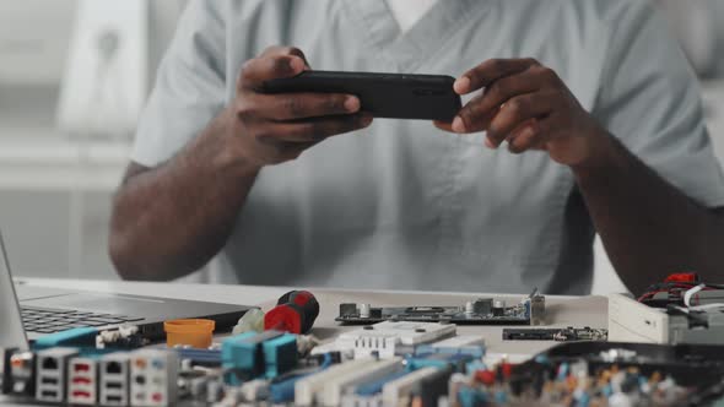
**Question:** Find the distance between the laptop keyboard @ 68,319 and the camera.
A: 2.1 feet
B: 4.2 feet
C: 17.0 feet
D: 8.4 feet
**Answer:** B

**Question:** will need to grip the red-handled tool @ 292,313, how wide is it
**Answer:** 0.1 feet

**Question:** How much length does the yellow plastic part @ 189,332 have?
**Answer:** 0.1 feet

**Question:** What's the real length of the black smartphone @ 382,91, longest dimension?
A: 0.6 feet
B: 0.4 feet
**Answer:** A

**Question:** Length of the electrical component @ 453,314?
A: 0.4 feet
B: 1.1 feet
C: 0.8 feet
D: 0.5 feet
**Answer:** D

